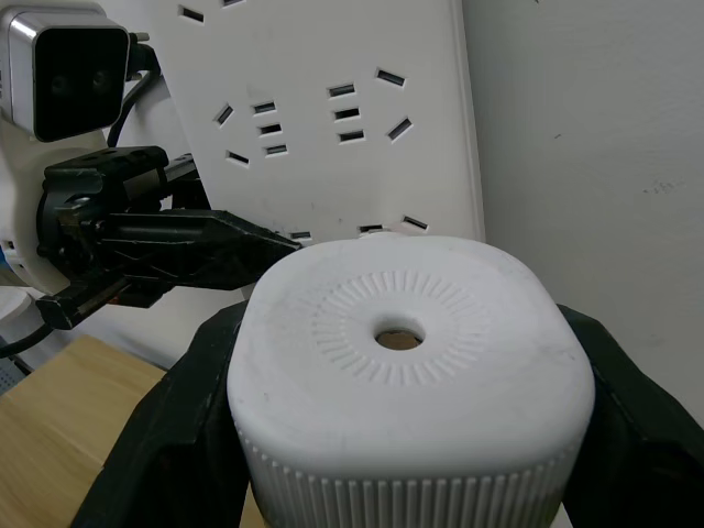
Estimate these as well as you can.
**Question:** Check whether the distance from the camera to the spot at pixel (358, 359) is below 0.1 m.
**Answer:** Yes

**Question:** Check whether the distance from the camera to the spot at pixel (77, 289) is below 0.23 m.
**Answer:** Yes

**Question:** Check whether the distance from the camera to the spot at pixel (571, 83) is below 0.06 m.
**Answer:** No

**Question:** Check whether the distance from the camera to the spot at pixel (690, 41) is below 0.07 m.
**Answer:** No

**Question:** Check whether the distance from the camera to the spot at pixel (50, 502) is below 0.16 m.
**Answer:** No

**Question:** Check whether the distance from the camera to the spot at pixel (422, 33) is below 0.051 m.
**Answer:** No

